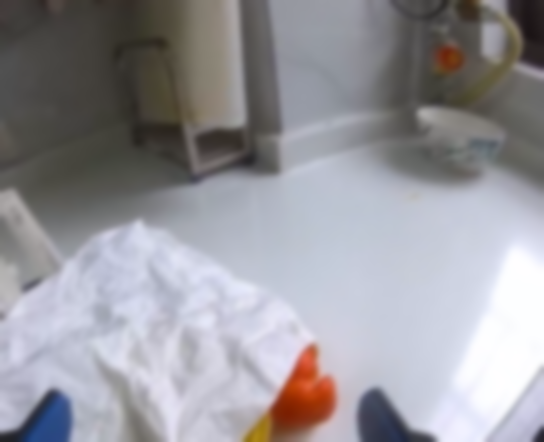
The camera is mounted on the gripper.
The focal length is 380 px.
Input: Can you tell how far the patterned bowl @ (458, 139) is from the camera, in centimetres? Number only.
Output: 38.4
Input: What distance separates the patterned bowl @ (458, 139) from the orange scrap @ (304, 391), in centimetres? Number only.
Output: 34.7
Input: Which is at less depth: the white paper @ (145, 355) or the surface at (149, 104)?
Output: white paper @ (145, 355)
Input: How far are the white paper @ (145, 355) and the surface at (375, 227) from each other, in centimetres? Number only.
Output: 24.3
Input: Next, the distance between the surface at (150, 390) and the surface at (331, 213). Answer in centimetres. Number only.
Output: 25.6
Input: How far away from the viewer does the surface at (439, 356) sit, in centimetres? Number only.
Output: 20.8
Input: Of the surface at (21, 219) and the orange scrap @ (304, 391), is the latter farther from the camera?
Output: no
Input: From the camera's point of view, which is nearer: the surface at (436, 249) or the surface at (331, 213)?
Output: surface at (436, 249)
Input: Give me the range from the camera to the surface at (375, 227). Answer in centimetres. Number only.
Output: 32.8
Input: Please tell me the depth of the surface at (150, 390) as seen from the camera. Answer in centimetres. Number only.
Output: 12.4
